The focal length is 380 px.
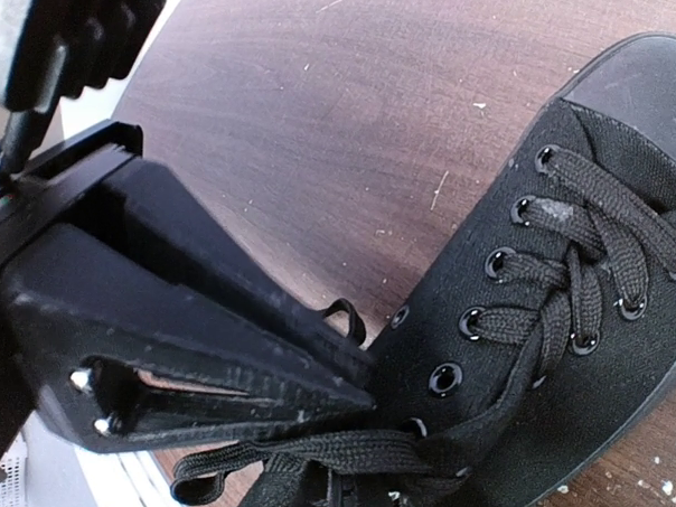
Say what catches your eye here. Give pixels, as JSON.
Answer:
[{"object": "lace", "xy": [341, 452]}]

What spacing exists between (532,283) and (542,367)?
0.067ft

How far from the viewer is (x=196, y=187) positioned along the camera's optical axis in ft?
0.848

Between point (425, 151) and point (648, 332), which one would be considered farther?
point (425, 151)

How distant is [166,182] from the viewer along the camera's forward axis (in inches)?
3.35

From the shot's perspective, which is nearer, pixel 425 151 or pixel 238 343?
pixel 238 343

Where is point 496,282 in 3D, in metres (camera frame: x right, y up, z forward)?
(0.040, -0.008, 0.091)

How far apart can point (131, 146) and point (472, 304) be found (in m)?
0.113

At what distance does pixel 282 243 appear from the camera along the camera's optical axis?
0.198m

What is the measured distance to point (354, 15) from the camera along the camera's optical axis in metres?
0.210

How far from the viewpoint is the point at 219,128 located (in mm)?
259

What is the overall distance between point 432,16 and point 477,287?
0.531ft

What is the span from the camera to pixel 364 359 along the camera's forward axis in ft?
0.293

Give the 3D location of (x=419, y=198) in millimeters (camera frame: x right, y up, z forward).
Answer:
(35, 23, 159)

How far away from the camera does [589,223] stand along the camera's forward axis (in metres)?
0.079

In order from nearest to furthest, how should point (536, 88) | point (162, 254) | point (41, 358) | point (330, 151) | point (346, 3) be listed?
point (41, 358) < point (162, 254) < point (536, 88) < point (330, 151) < point (346, 3)

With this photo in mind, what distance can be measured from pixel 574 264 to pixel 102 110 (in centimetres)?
56.7

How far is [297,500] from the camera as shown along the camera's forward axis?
0.204 feet
